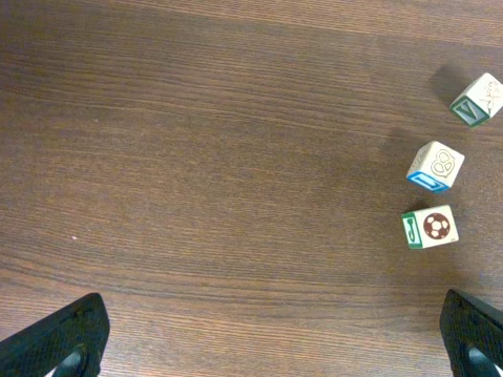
Input: does the gripper need to shift right to line up with the blue-marked block at (417, 177)
1) No
2) Yes
Output: 2) Yes
Input: Estimate how much forward motion is left before the fingertips come level with the blue-marked block at (417, 177).
1) 0.202 metres
2) 0.110 metres
Output: 1) 0.202 metres
Input: Determine the left-right offset of the soccer-ball block at (428, 225) from the fingertips.
1) 0.123 metres right
2) 0.123 metres left
Output: 1) 0.123 metres right
Input: How far must I push the gripper forward so the fingertips line up with the soccer-ball block at (428, 225)?
1) 0.163 metres
2) 0.324 metres
3) 0.082 metres
Output: 1) 0.163 metres
